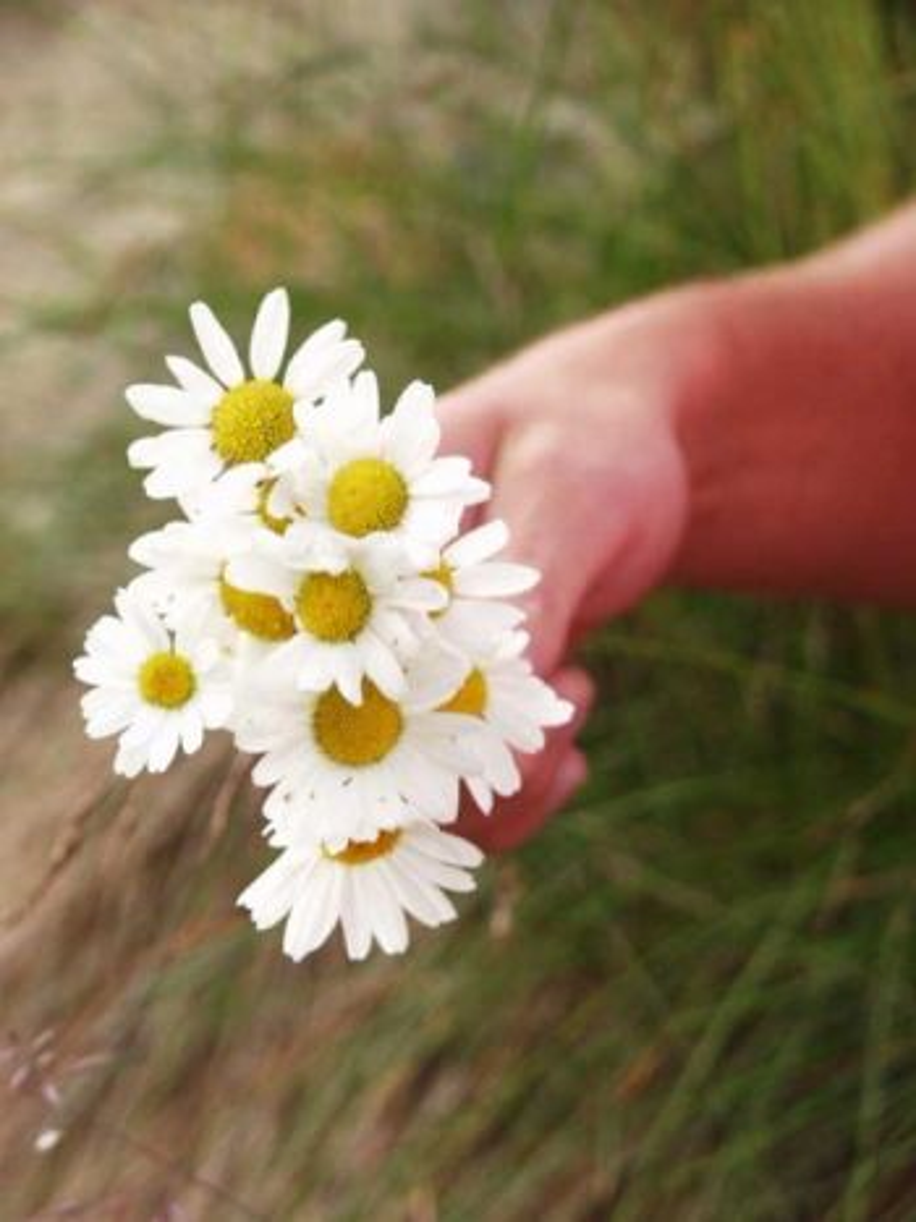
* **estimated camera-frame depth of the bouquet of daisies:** 58.4cm
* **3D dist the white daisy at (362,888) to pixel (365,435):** 9.3cm
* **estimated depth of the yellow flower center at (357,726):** 60.2cm
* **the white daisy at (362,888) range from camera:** 62.7cm
